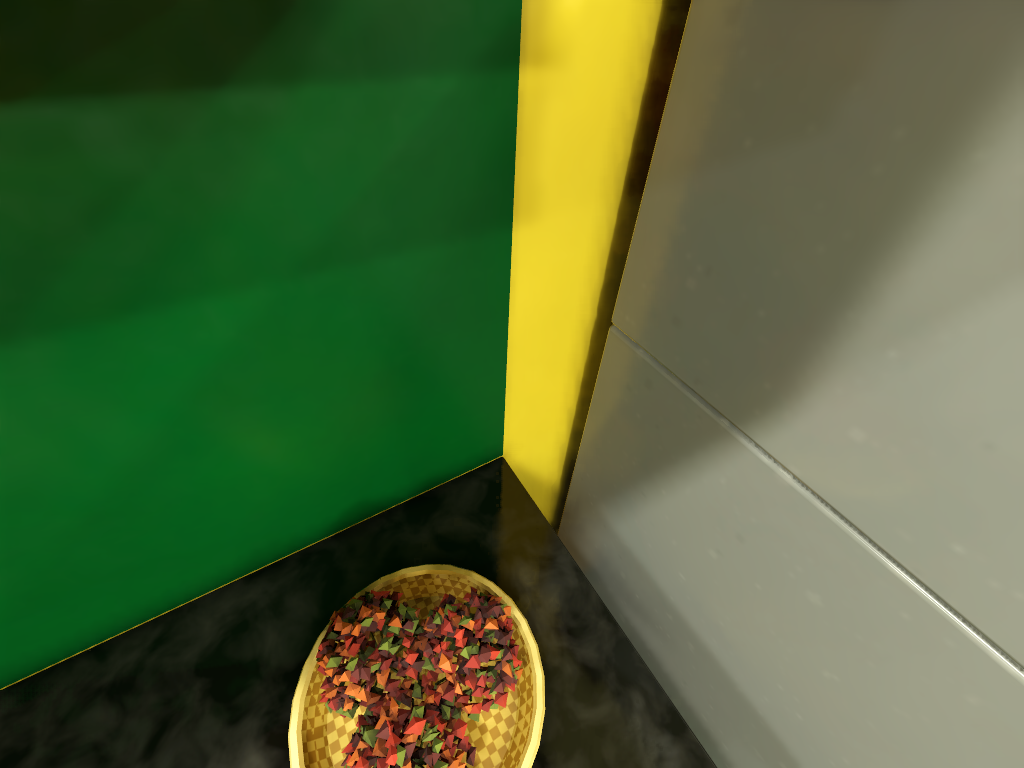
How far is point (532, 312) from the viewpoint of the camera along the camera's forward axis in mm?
489

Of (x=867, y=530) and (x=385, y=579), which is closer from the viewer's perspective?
(x=867, y=530)

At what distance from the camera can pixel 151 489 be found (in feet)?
1.23

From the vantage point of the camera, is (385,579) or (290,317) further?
(385,579)

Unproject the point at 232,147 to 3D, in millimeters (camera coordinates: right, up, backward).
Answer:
(-165, 140, -257)

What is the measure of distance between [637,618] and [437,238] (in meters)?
0.66

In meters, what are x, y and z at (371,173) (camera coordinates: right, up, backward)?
(-0.099, 0.148, -0.305)

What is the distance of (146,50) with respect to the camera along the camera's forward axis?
0.21 metres

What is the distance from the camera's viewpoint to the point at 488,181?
0.35 meters

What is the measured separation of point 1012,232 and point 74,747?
31.10 inches

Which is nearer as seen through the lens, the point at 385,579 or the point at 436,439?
the point at 385,579

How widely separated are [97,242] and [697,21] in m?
0.41

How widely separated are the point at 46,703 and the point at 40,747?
0.04m

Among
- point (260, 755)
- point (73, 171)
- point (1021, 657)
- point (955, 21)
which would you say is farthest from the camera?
point (260, 755)

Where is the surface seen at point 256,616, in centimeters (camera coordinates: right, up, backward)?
(-28.4, -25.9, -48.4)

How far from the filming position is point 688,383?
0.43 meters

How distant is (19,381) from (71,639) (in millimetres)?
331

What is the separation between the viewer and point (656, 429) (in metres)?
0.50

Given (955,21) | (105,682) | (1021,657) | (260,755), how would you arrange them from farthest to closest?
(105,682), (260,755), (1021,657), (955,21)

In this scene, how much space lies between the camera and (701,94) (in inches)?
12.65

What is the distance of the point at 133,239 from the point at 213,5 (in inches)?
5.33

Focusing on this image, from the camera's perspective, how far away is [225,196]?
10.63 inches

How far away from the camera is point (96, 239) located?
9.89 inches
